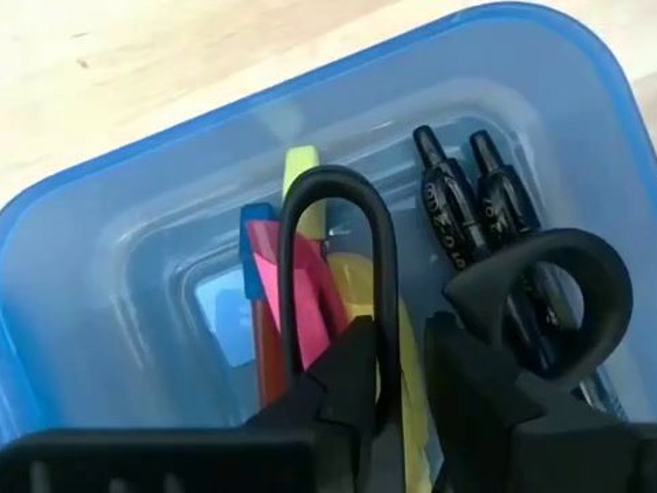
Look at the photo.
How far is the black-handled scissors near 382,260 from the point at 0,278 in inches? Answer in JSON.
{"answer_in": 4.3}

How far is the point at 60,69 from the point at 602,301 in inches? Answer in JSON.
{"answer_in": 5.9}

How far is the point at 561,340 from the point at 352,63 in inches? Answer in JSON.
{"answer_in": 3.3}

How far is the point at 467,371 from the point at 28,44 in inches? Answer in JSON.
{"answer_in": 5.5}

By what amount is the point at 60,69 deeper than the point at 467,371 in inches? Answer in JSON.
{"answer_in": 2.0}

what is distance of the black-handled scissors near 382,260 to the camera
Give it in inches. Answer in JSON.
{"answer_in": 3.8}

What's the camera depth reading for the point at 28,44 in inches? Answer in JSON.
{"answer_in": 4.9}

